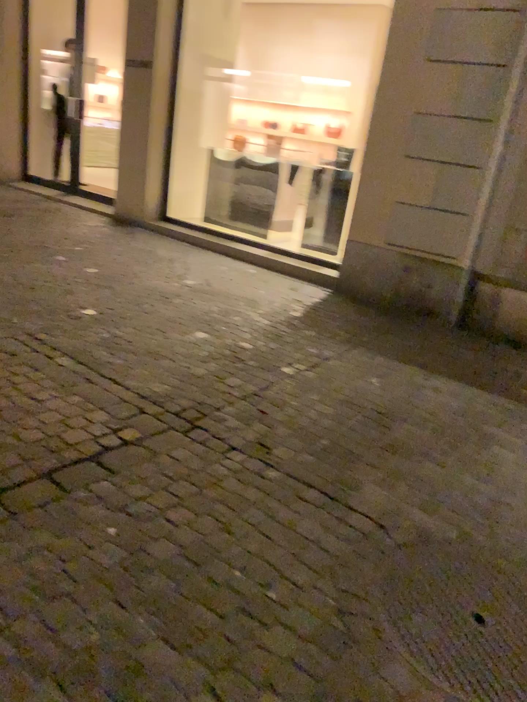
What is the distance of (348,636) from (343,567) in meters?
0.30

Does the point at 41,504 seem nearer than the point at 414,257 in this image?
Yes

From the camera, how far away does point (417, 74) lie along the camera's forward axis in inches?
183

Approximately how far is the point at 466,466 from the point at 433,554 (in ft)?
2.37

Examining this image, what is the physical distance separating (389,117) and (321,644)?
443cm

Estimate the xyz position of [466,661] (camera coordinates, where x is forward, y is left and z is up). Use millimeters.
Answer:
(1694, -595, -926)

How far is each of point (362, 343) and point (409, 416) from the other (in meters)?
1.07

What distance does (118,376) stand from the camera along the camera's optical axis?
122 inches

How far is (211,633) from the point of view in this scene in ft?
5.26

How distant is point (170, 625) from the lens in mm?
1606

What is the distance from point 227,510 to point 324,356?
1.81 metres

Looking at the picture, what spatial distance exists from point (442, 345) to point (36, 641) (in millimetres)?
3497

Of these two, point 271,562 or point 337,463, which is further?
point 337,463

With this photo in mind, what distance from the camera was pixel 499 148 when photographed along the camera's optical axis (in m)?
4.37

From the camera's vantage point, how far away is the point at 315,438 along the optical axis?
110 inches

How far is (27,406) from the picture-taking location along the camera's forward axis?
104 inches

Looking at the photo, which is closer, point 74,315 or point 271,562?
point 271,562

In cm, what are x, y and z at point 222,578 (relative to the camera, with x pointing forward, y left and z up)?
(182, 13, -74)

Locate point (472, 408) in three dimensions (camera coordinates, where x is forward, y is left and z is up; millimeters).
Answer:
(3354, -1209, -377)

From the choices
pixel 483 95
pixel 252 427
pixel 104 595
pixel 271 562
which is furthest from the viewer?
pixel 483 95

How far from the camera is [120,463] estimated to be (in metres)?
2.33

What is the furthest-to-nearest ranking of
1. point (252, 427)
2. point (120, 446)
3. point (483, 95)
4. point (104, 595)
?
point (483, 95)
point (252, 427)
point (120, 446)
point (104, 595)

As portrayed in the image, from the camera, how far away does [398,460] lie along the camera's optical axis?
2.70m
